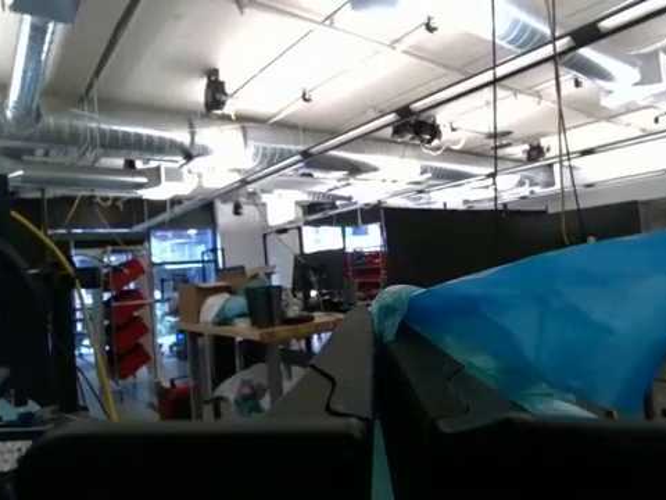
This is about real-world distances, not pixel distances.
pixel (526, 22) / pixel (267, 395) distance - 2.80 m
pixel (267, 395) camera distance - 2.78 m
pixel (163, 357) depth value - 4.88 m
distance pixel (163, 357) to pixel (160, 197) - 1.95 m
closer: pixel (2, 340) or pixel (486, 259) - Pixel (2, 340)
